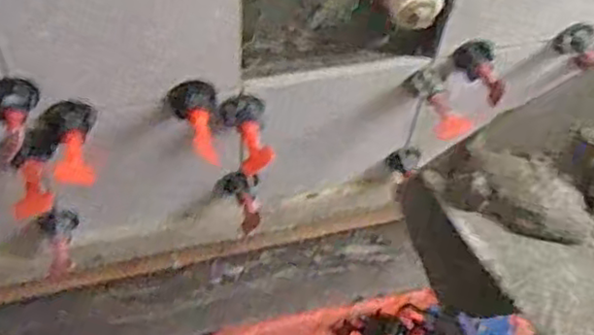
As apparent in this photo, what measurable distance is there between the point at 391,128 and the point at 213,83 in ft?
0.577

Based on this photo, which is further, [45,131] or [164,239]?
[164,239]

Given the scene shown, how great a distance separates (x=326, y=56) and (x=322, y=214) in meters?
0.191

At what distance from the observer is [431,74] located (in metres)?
0.516

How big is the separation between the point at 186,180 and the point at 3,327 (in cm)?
30.0

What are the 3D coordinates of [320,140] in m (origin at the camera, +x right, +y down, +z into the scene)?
(0.020, -0.023, 0.553)

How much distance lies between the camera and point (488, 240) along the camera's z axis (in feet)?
0.993

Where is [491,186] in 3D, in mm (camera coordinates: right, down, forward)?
(88, 8, 304)

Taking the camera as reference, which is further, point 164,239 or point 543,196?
point 164,239

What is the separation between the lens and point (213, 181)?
55.9cm

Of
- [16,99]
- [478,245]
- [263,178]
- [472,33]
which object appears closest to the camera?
[478,245]

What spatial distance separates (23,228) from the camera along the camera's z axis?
531mm

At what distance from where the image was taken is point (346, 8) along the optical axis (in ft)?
1.527

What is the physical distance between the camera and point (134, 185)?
0.529m

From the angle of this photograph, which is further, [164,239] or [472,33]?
[164,239]

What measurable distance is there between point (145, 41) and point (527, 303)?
0.898ft

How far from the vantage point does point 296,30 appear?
1.525ft

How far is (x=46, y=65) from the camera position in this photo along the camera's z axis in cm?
40.8

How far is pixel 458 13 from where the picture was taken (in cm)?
47.4

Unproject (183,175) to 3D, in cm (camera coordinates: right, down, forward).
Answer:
(-9.1, 0.6, 53.9)

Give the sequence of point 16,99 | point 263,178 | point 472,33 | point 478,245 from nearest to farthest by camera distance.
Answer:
point 478,245 < point 16,99 < point 472,33 < point 263,178

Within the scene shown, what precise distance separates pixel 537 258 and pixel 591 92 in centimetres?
8.0

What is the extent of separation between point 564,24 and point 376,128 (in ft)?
0.555
